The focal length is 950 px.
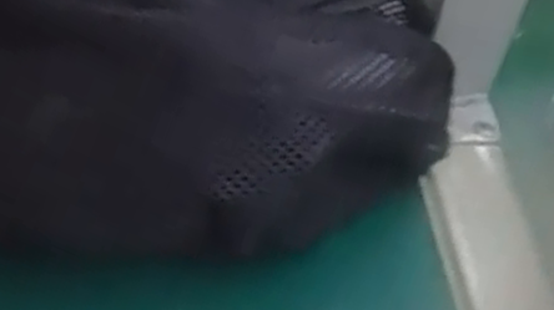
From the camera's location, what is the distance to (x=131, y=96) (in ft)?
1.28

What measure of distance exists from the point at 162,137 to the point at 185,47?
1.52 inches

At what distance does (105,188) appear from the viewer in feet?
1.31

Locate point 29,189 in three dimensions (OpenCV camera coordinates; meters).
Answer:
(-0.106, 0.015, 0.399)

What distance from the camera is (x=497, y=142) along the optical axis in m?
0.48

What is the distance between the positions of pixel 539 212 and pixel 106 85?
8.17 inches

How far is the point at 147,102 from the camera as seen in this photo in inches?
15.39

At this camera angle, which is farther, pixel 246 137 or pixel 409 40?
pixel 409 40

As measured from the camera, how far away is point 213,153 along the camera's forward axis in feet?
1.27

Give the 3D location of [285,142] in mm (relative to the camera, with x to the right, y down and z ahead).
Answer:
(3, -5, 376)

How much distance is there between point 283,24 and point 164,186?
85 millimetres

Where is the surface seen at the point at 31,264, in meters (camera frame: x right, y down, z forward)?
(-0.106, 0.047, 0.403)

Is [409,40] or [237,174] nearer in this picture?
[237,174]

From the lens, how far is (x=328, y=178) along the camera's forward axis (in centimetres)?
39.0

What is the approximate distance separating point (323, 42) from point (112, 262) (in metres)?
0.13

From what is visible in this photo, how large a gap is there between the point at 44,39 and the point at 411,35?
0.529ft

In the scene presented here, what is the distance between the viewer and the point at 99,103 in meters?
0.39

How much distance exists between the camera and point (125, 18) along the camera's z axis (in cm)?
39.4

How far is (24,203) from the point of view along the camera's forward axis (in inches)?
15.72

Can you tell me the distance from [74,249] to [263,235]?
8.2 cm
